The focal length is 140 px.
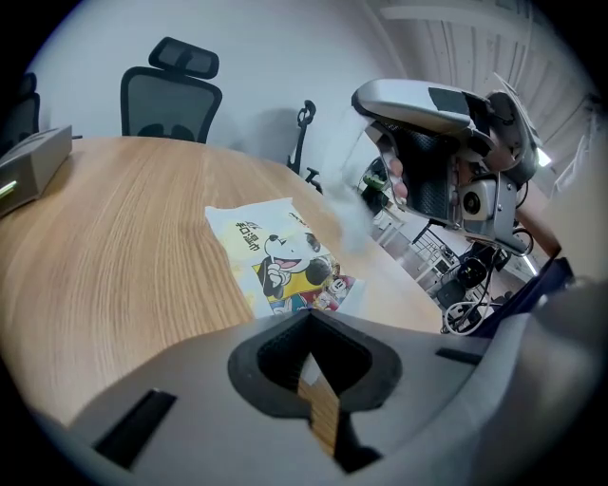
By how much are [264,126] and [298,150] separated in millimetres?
430

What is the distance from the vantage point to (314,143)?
145.4 centimetres

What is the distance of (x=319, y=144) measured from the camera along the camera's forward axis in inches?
58.73

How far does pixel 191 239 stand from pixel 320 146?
181.2 centimetres

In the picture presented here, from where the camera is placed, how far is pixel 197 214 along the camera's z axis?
15.0cm

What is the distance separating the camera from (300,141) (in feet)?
3.260

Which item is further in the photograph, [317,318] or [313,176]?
[313,176]

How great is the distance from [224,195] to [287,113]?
1.397m

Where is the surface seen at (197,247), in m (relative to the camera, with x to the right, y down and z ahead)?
(-0.105, 0.006, 0.119)

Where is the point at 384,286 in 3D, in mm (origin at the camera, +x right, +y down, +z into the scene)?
(132, 77, 220)

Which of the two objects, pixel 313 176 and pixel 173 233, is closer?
pixel 173 233

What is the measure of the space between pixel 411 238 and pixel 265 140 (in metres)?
3.491

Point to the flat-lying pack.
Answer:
(286,251)

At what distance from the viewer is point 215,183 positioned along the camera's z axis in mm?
224

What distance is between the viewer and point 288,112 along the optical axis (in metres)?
1.059

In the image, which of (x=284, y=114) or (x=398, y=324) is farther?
(x=284, y=114)

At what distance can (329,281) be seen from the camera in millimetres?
123

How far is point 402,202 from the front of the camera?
0.113 meters
